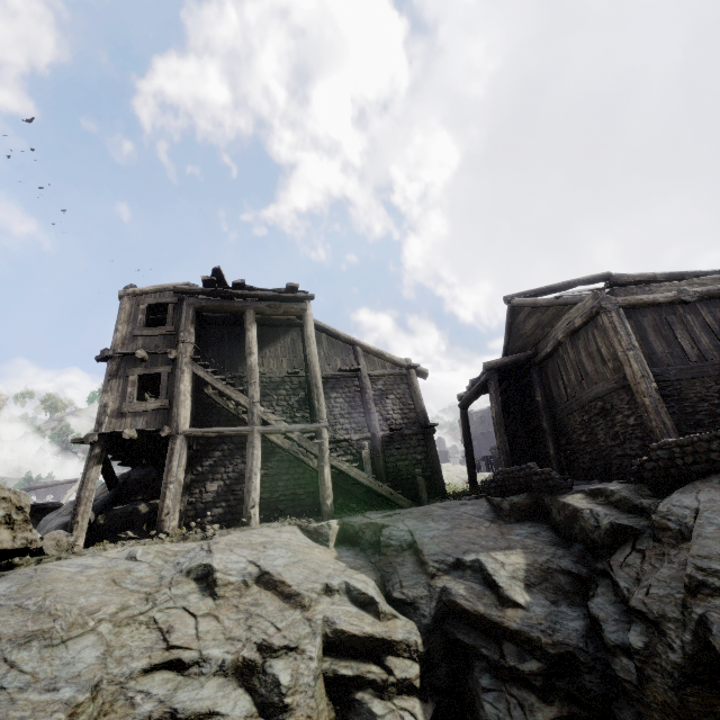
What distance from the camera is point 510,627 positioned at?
6.75 meters

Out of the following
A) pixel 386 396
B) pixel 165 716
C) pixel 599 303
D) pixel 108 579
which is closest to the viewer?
pixel 165 716

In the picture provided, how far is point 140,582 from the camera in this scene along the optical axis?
6.62 meters

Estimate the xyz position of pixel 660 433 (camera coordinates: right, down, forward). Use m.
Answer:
(7.80, 1.91, 9.33)

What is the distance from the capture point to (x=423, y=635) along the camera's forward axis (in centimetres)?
743

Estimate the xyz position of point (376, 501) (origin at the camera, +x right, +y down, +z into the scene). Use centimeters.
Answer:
(64, 554, 1413)

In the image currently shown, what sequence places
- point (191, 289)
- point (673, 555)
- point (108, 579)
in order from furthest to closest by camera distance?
point (191, 289), point (108, 579), point (673, 555)

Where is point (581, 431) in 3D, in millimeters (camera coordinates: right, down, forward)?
(7810, 2524, 12719)

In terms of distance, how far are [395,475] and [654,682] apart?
33.7 feet

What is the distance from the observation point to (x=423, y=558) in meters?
8.55

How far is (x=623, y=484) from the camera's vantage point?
27.1 ft

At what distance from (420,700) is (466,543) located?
10.2 ft

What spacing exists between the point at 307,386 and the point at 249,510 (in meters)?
5.89

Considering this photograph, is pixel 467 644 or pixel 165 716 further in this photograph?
pixel 467 644

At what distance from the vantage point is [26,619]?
509cm

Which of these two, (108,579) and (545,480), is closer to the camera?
(108,579)

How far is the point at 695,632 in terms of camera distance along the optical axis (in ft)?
15.1

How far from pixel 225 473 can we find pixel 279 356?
17.3 ft

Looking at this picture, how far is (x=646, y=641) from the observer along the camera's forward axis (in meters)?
5.21

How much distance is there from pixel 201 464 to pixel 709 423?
1582 centimetres

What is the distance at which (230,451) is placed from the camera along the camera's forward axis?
45.1 ft

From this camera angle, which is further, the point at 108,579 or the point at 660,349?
the point at 660,349

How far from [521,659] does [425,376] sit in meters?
11.8
